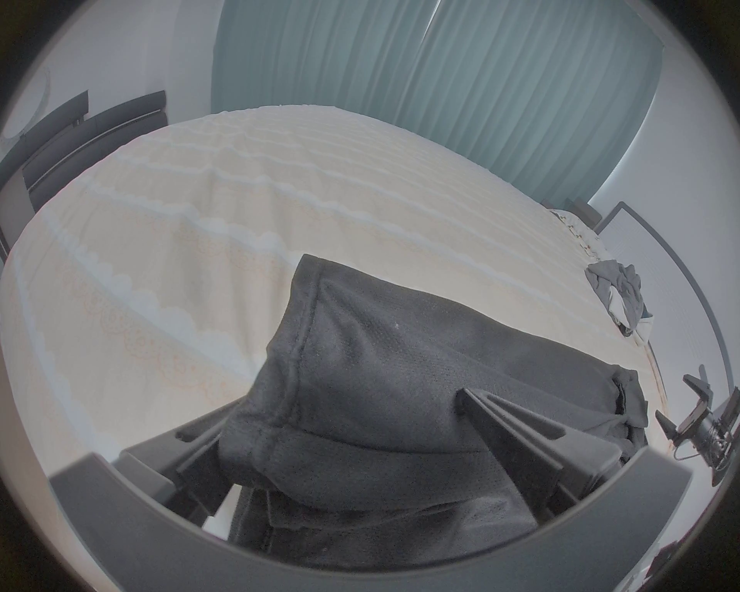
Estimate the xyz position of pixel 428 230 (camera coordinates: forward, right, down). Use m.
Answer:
(0.203, 0.064, -0.070)

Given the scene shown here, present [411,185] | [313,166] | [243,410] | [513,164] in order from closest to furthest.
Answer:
[243,410], [313,166], [411,185], [513,164]

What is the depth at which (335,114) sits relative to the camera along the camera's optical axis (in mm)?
634

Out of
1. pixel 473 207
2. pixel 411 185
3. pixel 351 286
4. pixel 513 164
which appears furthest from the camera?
pixel 513 164

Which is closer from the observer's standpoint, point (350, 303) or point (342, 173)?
point (350, 303)

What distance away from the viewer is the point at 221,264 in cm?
10.5

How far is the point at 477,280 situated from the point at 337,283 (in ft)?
0.449

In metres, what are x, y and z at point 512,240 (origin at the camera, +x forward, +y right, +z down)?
(0.284, 0.239, -0.092)

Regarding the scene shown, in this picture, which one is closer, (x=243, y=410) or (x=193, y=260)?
(x=243, y=410)

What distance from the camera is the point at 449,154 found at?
73.0cm

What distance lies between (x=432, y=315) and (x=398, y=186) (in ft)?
0.694

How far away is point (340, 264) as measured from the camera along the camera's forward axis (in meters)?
0.128

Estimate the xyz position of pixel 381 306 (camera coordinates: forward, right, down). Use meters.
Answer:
(0.119, 0.008, 0.006)

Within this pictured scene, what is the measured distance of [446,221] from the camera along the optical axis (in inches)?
9.23

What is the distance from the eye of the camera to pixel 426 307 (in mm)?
127

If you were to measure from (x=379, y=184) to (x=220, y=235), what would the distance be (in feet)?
0.653

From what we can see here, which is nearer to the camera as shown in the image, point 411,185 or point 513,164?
point 411,185

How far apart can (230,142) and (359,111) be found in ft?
4.422

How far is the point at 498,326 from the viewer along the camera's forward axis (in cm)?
13.4

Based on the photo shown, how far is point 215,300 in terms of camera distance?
0.304 ft

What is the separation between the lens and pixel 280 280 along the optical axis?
113 mm

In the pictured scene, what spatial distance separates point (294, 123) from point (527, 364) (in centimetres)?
60.0

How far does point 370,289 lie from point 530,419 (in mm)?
103
